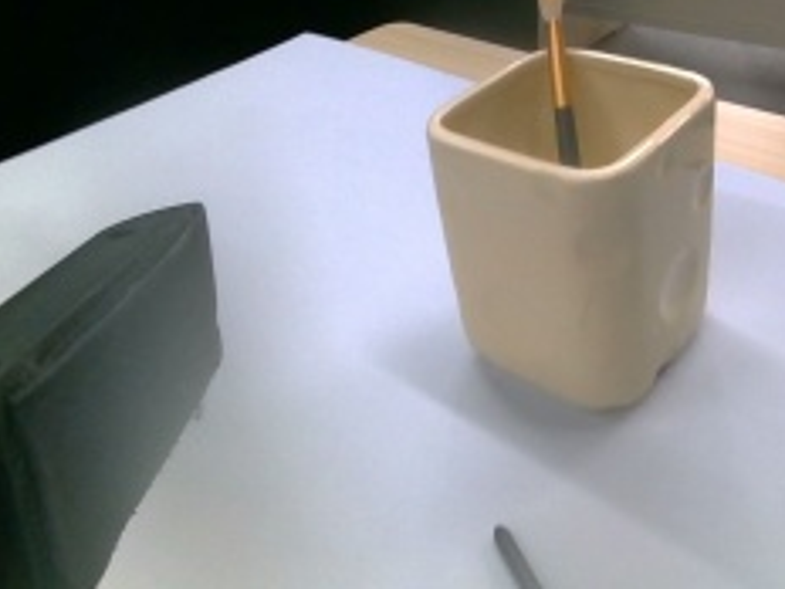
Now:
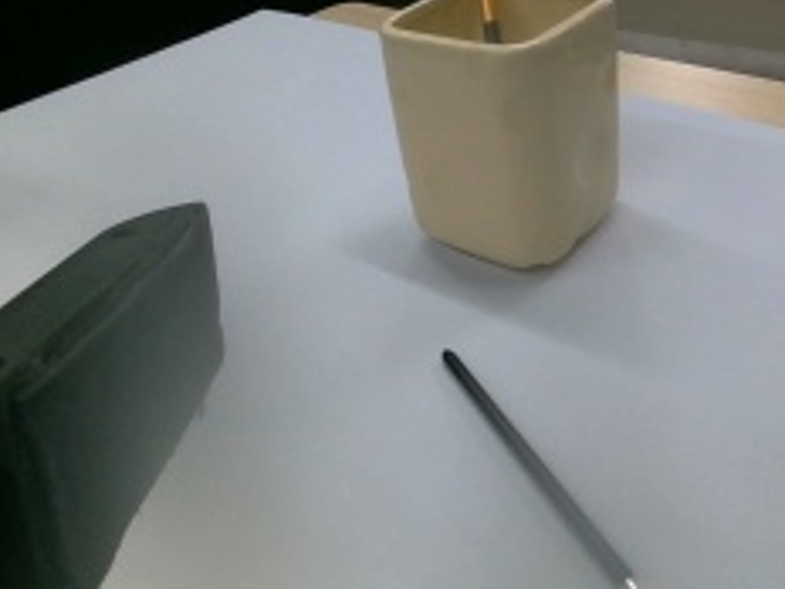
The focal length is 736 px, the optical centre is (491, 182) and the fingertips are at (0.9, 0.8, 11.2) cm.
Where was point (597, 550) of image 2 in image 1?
out of view
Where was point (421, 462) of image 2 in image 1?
out of view
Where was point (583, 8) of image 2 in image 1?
[679, 109]
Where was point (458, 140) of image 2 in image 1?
[520, 267]
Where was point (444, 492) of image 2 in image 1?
out of view
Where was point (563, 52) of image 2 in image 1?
[653, 170]
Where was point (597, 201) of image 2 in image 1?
[683, 328]
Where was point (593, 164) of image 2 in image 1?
[681, 290]
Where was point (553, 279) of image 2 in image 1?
[628, 423]
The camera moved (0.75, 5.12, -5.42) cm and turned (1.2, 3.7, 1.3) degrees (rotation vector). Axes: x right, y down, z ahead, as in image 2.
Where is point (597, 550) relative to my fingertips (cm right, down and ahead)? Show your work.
Match in image 1: out of view, so can't triangulate
Depth by eye ≈ 21.6 cm
Right of the camera = (x − centre x) × depth ÷ focal length = (597 − 491) × 21.6 ÷ 736 = 3.1 cm
Down from the camera = (y − centre y) × depth ÷ focal length = (550 − 182) × 21.6 ÷ 736 = 10.8 cm
Offset = (right, down, depth) − fingertips = (3.1, 10.8, 21.6) − (0.9, 0.8, 11.2) = (2.2, 10.0, 10.4) cm
Between the fingers? no
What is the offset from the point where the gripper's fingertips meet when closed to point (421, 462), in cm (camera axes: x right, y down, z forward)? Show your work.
Match in image 1: out of view, so can't triangulate
Depth by eye ≈ 25.1 cm
Right of the camera = (x − centre x) × depth ÷ focal length = (421 − 491) × 25.1 ÷ 736 = -2.4 cm
Down from the camera = (y − centre y) × depth ÷ focal length = (462 − 182) × 25.1 ÷ 736 = 9.5 cm
Offset = (right, down, depth) − fingertips = (-2.4, 9.5, 25.1) − (0.9, 0.8, 11.2) = (-3.3, 8.7, 13.9) cm
Between the fingers? no
